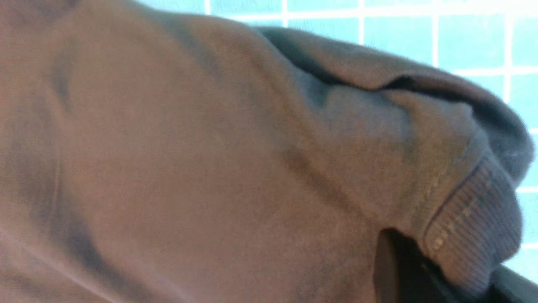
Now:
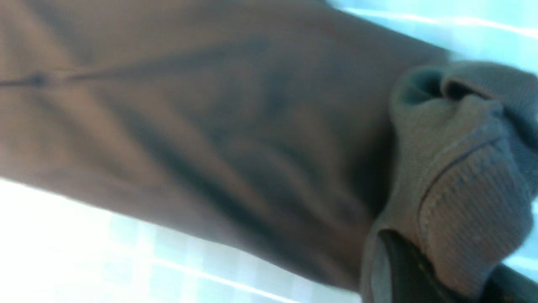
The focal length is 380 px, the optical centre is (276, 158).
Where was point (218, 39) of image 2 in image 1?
out of view
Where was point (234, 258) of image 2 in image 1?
out of view
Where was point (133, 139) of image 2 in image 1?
out of view
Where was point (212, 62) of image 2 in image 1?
out of view
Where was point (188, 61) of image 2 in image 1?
out of view
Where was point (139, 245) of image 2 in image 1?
out of view
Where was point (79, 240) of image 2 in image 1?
out of view
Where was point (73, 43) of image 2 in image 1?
out of view
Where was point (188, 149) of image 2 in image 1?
out of view
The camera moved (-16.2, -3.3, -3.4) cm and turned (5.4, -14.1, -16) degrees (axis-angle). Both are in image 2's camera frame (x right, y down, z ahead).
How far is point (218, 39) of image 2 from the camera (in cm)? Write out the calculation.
In image 1: out of view, so can't triangulate
Depth by eye ≈ 32.3 cm
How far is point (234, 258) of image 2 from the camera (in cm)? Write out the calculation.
In image 1: out of view, so can't triangulate
Depth by eye ≈ 32.3 cm
